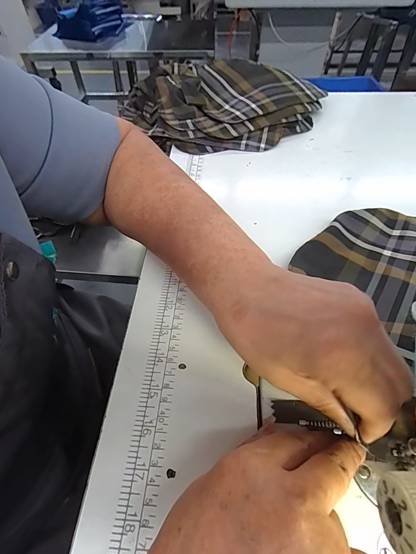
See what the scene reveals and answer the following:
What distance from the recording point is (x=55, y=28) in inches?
55.88

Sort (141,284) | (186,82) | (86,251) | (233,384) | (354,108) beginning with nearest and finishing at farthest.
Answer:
1. (233,384)
2. (141,284)
3. (186,82)
4. (354,108)
5. (86,251)

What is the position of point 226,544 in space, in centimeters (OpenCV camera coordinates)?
(0.7, 10.3, 10.8)

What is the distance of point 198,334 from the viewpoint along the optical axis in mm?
242

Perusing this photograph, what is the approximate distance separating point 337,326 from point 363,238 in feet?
0.625

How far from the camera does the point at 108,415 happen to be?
20.0 cm

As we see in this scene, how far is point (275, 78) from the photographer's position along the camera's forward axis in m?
0.488

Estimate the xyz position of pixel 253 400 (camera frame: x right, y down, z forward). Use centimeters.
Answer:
(3.2, 8.8, 20.4)

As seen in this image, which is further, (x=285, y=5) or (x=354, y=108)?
(x=285, y=5)

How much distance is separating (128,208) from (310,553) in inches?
9.89

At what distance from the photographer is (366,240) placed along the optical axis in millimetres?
300

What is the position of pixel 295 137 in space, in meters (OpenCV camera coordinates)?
(0.131, -0.207, 0.454)

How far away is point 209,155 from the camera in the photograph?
1.397 feet

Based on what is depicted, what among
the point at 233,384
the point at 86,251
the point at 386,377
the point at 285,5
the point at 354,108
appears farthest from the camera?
the point at 285,5

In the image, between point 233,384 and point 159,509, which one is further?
point 233,384

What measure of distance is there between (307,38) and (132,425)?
1.926 metres

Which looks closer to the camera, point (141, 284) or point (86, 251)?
point (141, 284)

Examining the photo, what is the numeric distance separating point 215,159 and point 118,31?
4.717ft

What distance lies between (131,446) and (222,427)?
6.0 centimetres

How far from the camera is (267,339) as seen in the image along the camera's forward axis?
0.165 metres

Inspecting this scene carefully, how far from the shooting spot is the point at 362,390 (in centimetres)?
14.3

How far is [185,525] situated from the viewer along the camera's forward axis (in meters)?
0.119

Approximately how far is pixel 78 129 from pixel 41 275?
132 millimetres
